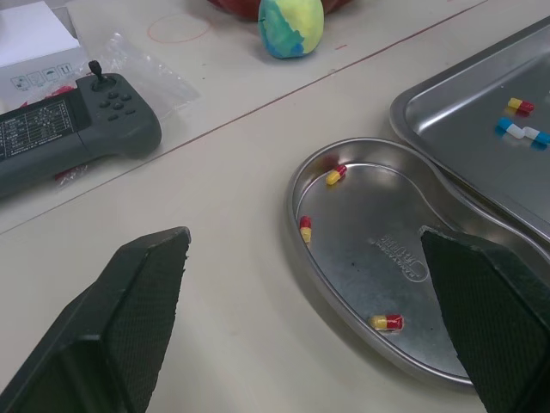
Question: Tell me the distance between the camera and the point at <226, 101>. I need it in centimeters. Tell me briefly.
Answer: Looks like 32.2 centimetres.

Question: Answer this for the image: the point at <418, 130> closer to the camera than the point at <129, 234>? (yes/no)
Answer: No

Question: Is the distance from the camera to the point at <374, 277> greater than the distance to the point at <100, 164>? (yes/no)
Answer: No

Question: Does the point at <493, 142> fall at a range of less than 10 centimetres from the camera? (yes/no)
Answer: No

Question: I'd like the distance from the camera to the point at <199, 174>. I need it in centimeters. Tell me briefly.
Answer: The point at <199, 174> sits about 26.3 centimetres away.

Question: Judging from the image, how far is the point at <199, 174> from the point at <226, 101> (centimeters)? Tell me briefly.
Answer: I'd say 9.7 centimetres.

